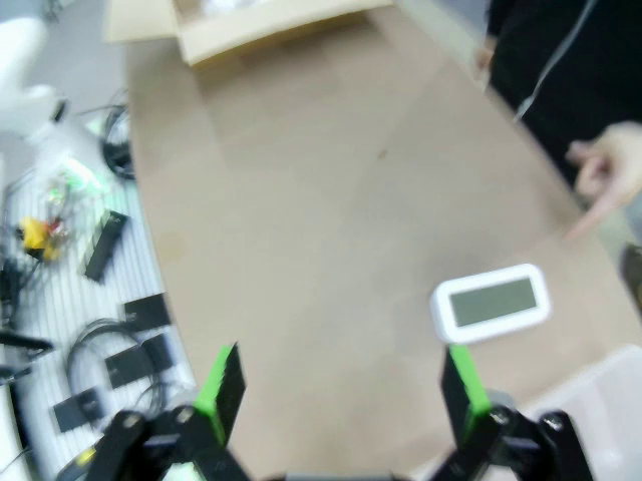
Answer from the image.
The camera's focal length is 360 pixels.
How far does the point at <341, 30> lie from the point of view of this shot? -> 60.7cm, roughly.
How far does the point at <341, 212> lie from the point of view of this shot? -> 48.0cm, roughly.
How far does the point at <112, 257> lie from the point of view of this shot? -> 65.4cm, roughly.
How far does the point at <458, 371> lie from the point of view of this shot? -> 11.3cm, roughly.
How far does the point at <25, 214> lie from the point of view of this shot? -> 70.8cm, roughly.
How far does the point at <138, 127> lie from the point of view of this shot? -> 56.8cm, roughly.
